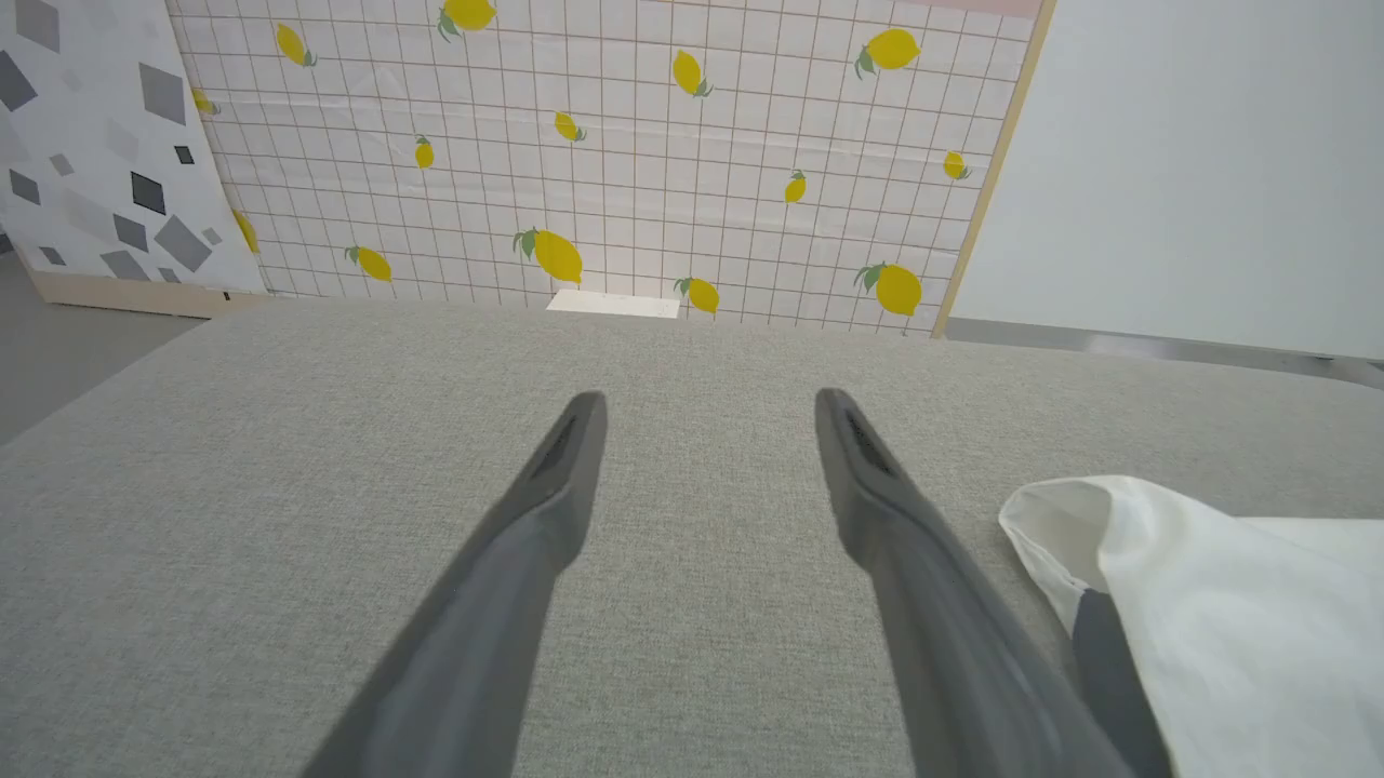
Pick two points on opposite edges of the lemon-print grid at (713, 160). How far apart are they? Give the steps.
Physical span ~ 118.0 cm
Endpoints: (214, 144), (986, 169)
Span in the image = sqrt((986 - 214)**2 + (169 - 144)**2) = 772 px
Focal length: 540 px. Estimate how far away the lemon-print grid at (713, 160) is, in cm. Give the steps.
Distance = focal length * physical span / span in the image = 540 * 118.0 / 772 = 82.5 cm
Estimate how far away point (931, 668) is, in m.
0.062
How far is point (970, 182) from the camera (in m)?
0.776
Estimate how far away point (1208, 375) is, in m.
0.407
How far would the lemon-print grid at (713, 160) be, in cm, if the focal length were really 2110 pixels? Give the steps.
Distance = focal length * physical span / span in the image = 2110 * 118.0 / 772 = 322.5 cm
